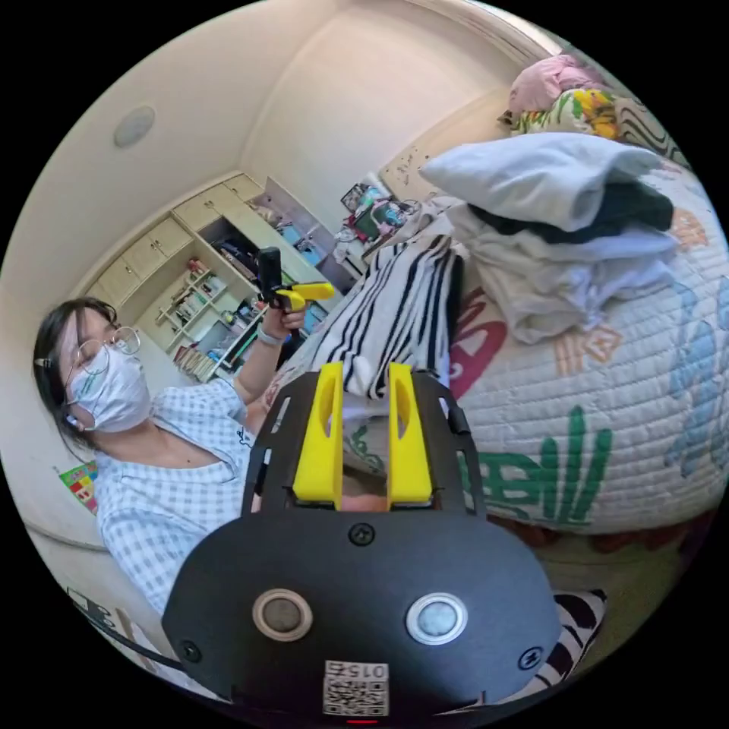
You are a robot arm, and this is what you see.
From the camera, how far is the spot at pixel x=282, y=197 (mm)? about 2208 mm
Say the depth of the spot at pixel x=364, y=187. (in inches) about 67.4 in
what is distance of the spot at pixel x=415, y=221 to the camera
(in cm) about 84.1 cm
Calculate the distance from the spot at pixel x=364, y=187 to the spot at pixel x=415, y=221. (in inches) about 57.4 in
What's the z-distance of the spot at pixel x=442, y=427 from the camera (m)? about 0.077 m
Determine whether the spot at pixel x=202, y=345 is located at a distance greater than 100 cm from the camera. yes
